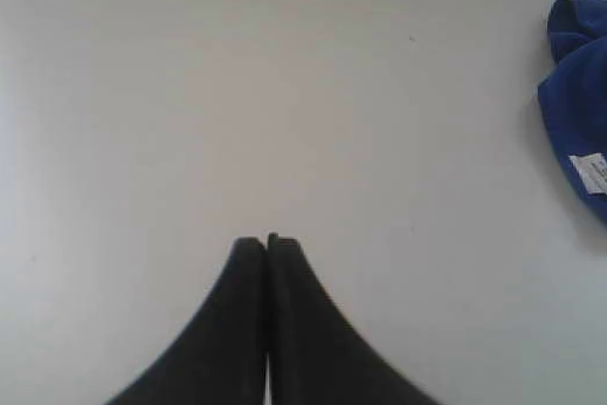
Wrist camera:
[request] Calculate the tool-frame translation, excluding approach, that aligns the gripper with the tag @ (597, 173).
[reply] right: 168 mm and down: 53 mm
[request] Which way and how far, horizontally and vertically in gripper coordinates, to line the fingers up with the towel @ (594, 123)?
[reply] right: 178 mm and down: 36 mm
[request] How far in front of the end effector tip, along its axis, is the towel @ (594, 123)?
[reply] 191 mm
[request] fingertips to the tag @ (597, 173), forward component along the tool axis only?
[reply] 164 mm
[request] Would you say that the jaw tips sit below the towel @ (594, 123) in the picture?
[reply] yes
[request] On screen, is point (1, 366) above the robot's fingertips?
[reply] no
